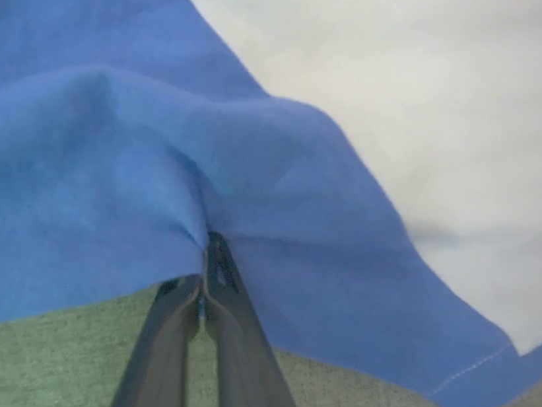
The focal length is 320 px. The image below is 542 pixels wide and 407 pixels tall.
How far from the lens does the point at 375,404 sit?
4.89 inches

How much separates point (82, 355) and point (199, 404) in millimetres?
40

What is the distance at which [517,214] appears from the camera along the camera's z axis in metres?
0.133

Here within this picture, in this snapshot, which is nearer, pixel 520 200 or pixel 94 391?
pixel 94 391

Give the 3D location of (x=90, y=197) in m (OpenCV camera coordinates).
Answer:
(-0.052, -0.001, 0.088)

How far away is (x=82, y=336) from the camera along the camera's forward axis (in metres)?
0.093

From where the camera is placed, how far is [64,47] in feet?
0.280

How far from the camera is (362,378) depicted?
12.3 centimetres

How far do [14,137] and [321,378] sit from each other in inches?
4.87

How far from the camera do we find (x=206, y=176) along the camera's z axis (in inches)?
3.78

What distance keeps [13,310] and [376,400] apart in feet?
0.409

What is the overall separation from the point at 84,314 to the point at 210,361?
0.142 feet

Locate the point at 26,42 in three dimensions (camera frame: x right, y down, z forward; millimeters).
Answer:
(-71, -47, 83)

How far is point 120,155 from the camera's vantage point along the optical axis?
9.2cm

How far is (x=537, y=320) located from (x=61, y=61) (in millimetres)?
184

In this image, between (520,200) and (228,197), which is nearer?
(228,197)

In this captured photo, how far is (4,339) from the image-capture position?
0.087 meters

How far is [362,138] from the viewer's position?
11.5 centimetres

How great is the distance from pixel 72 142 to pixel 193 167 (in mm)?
36

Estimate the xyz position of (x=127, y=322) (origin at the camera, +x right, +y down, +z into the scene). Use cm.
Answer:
(-4.5, 3.8, 9.7)
